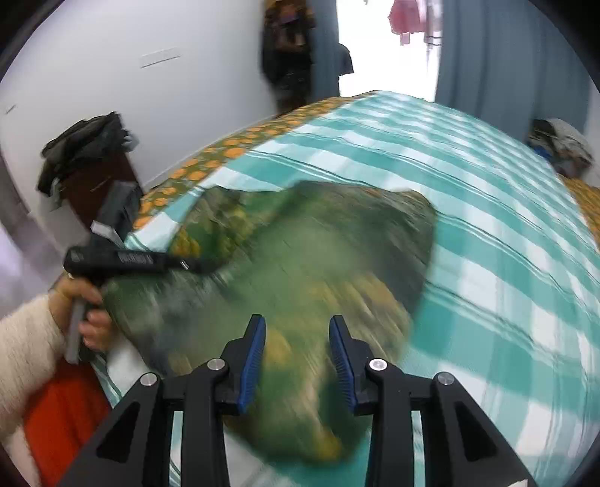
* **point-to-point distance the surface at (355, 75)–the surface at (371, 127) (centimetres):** 226.1
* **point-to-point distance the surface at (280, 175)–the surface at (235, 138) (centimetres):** 25.9
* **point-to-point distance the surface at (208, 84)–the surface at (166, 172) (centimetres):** 77.5
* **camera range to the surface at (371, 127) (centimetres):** 60.5
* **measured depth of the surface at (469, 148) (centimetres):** 56.1
